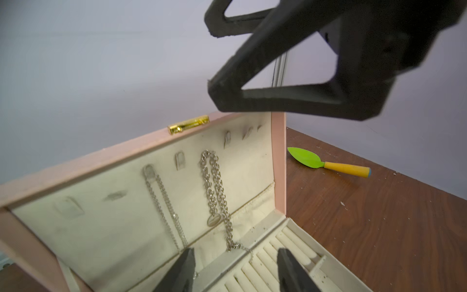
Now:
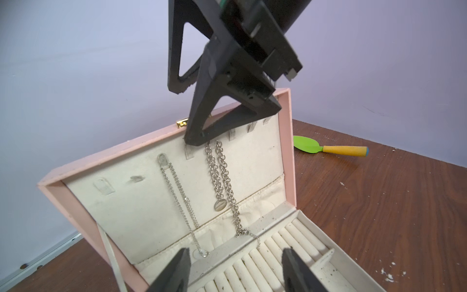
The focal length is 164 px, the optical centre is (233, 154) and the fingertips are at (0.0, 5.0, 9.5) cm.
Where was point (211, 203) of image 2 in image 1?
[203, 218]
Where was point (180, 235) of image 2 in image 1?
[166, 257]
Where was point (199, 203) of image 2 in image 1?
[188, 219]
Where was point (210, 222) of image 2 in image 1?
[200, 239]
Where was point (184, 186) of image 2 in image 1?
[172, 201]
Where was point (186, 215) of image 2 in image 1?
[174, 234]
